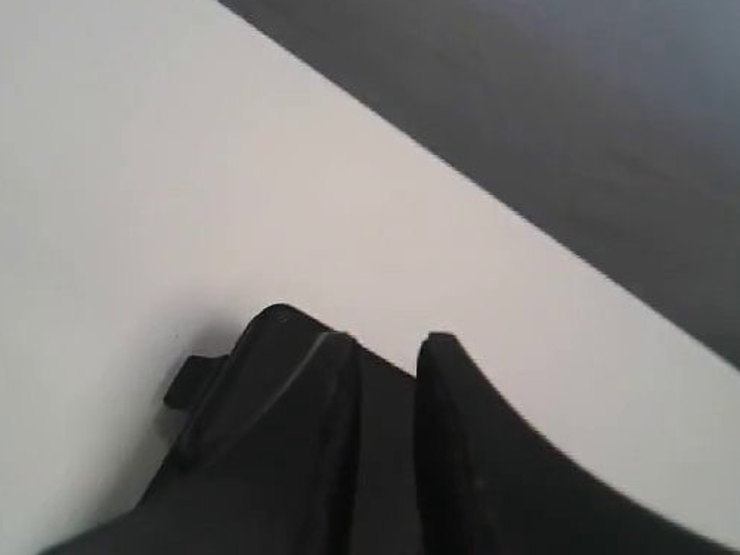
From the camera's point of view, how much farther is pixel (95, 276) than pixel (251, 390)? Give it in millimetres. Just the number.
55
Is pixel (231, 136) in excess of 900 mm from the lens? Write 1 for yes and 0 for no.
0
Looking at this photo, what's the depth of pixel (624, 81)? Give it in millimetres. Just the number.
711
How far is pixel (231, 136) located from pixel (624, 81)? Give it in millimetres. Just the number.
438
Please estimate how far pixel (107, 109) lies from pixel (579, 247). Give it in millimetres. Just the number.
636
